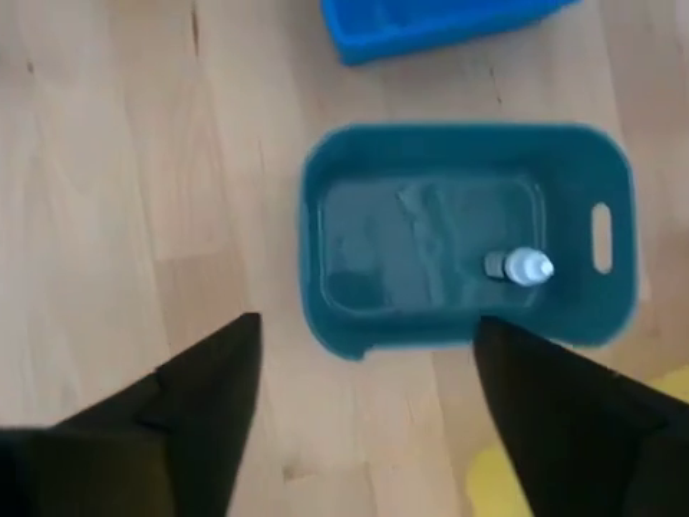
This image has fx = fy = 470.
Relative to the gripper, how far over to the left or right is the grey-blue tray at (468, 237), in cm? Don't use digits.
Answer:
Right: seven centimetres.
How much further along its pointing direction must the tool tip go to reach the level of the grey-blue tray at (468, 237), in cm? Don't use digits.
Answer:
Sixteen centimetres.
